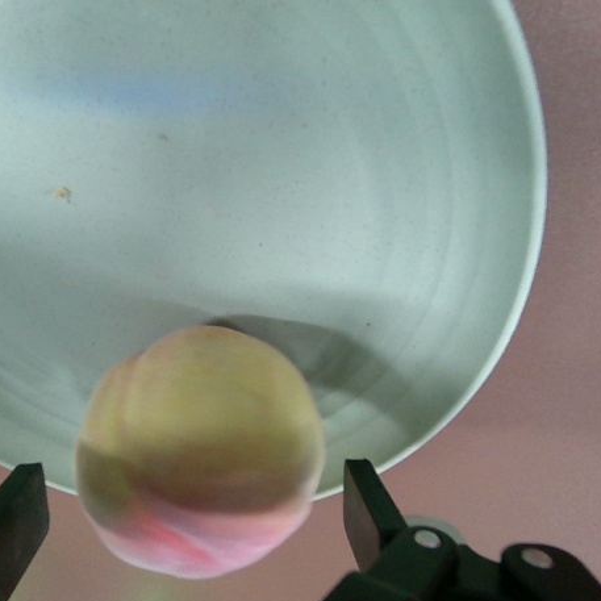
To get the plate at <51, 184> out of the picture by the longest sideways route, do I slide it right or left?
right
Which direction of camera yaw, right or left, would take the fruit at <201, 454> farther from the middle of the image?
right
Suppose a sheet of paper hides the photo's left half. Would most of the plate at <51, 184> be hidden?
yes
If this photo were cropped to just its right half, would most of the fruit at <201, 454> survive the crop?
no
